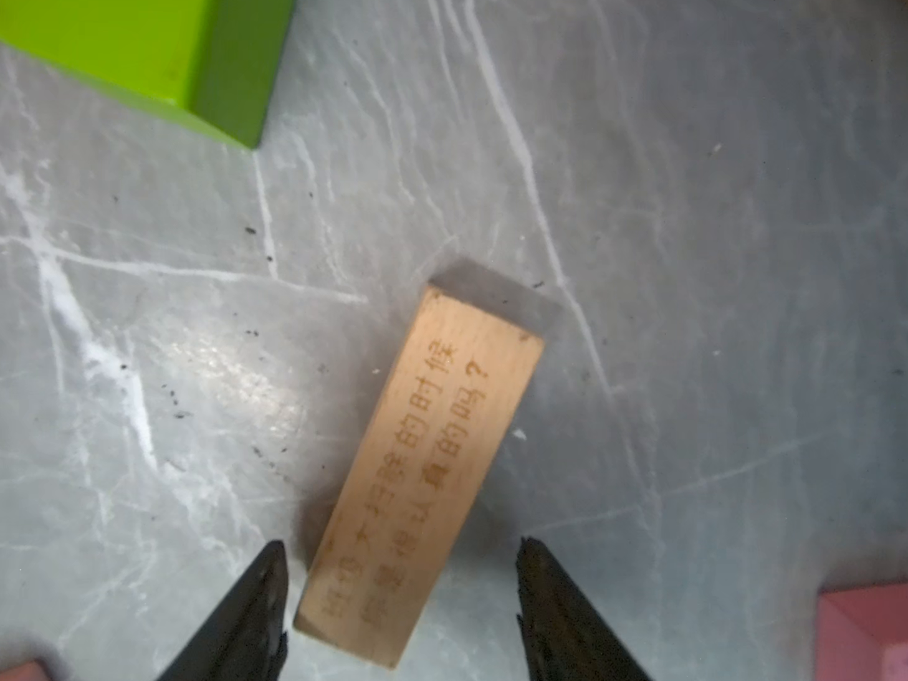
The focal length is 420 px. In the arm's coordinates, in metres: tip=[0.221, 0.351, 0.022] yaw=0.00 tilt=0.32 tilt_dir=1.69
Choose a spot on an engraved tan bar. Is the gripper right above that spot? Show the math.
Engraved tan bar: at (428, 471)
Going straight down, the gripper lands at: (400, 562)
Error right in the image ≈ 0.007 m
Error up in the image ≈ 0.024 m
Image right, in the arm's axes = (cos(yaw), sin(yaw)) = (cos(0.00), sin(0.00)) = (1.000, 0.000)
Image up, in the arm's axes = (-sin(yaw), cos(yaw)) = (0.000, 1.000)
Move = error right × image right + error up × image up = 0.007 × (1.000, 0.000) + 0.024 × (0.000, 1.000) = (0.007, 0.024) m
New position = tip + move = (0.221, 0.351) + (0.007, 0.024) = (0.228, 0.375) m
Length of the move = √(0.007² + 0.024²) = 0.025 m
Lined up (within 0.02 m)? 0.025 ≥ 0.02, so no
